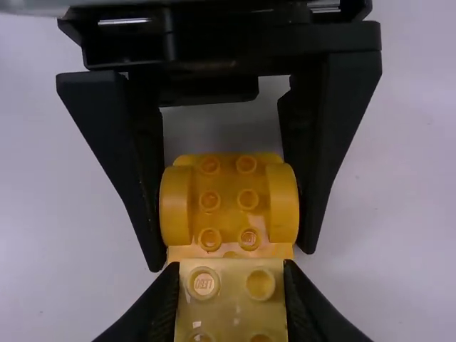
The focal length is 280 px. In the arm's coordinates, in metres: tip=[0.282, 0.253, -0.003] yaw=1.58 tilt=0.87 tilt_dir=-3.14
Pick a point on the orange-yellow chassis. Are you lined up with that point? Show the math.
Orange-yellow chassis: pixel (229, 193)
Spot straight below the gripper: (230, 276)
Offset right in the picture ≈ -0.001 m
Offset up in the picture ≈ 0.031 m
Picture right, in the arm's axes = (cos(yaw), sin(yaw)) = (cos(1.58), sin(1.58)) = (-0.009, 1.000)
Picture up, in the arm's axes = (-sin(yaw), cos(yaw)) = (-1.000, -0.009)
Move = offset right × picture right + offset up × picture up = -0.001 × (-0.009, 1.000) + 0.031 × (-1.000, -0.009) = (-0.031, -0.001) m
New position = tip + move = (0.282, 0.253) + (-0.031, -0.001) = (0.251, 0.252) m
Length of the move = √((-0.031)² + (-0.001)²) = 0.031 m
Lined up (within 0.02 m)? 0.031 ≥ 0.02, so no
